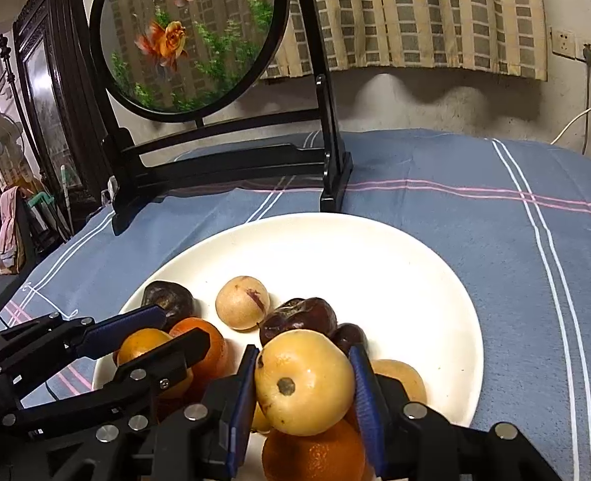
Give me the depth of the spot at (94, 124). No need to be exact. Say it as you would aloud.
Forty-nine inches.
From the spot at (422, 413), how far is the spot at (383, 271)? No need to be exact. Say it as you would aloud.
Six inches.
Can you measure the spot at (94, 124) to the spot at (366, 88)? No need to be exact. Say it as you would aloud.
Fifty-one inches.
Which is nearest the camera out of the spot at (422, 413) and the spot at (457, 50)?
The spot at (422, 413).
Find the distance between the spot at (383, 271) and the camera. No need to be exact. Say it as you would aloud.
Nine inches.
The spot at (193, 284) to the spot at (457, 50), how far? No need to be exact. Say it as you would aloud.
Thirty-three inches.
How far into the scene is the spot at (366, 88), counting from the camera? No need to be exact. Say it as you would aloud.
Thirty-four inches.
